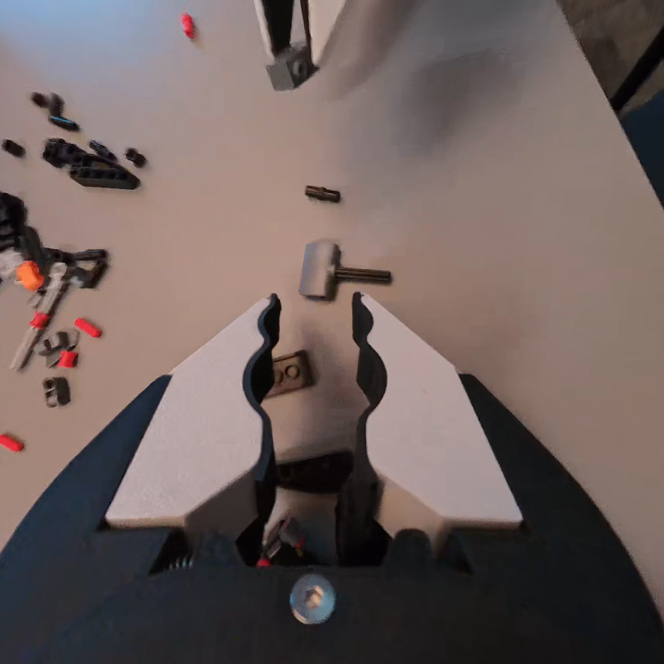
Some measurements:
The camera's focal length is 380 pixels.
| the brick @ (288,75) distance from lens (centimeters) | 11.6 |
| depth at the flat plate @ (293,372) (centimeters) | 16.7 |
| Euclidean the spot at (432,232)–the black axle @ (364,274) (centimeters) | 3.5 |
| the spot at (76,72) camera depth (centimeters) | 21.5 |
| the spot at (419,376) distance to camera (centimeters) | 9.4 |
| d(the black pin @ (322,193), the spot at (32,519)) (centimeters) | 15.2 |
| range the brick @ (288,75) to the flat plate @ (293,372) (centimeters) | 11.0 |
